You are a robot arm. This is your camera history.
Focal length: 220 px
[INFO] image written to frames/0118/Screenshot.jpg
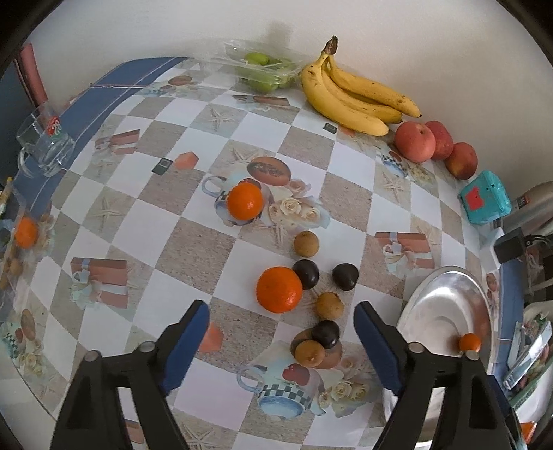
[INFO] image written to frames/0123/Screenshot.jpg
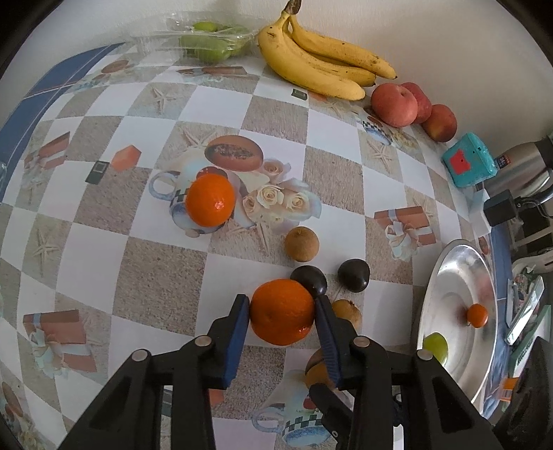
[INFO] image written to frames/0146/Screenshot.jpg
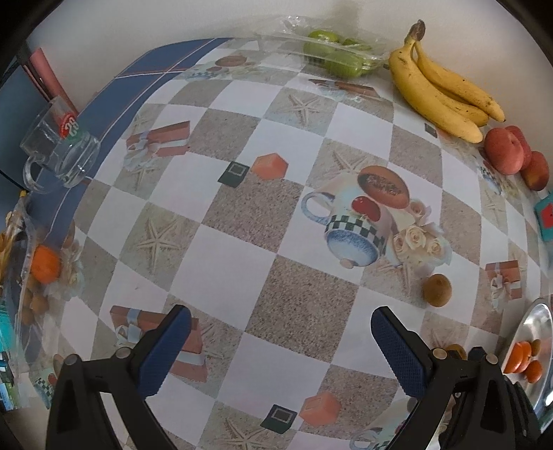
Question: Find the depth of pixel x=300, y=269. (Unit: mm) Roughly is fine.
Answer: 154

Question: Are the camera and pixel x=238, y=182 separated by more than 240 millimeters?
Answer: No.

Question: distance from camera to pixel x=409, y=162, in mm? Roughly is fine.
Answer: 185

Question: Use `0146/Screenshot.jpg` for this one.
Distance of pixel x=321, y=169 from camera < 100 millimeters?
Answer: No.

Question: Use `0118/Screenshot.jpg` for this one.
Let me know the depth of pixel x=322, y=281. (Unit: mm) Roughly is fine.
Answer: 208

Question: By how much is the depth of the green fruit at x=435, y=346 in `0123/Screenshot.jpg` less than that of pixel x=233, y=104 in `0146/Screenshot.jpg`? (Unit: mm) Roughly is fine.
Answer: 76

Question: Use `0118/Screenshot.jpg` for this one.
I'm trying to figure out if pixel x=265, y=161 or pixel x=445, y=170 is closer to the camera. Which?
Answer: pixel x=265, y=161

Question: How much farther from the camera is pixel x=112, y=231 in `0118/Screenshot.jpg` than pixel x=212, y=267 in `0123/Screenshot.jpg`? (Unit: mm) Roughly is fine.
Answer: 48

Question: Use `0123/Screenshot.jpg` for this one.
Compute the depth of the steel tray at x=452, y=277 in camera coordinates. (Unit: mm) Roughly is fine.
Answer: 207

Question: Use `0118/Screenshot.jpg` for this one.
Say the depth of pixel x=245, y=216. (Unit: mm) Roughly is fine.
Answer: 206

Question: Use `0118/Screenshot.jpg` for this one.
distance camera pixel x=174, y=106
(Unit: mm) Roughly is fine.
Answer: 282

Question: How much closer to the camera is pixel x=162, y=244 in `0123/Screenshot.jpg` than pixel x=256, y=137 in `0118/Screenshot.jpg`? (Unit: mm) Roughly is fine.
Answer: 129

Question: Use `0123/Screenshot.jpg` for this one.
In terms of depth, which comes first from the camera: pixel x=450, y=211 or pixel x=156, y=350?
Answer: pixel x=156, y=350

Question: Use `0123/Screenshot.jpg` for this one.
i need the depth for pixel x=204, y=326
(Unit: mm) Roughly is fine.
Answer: 132

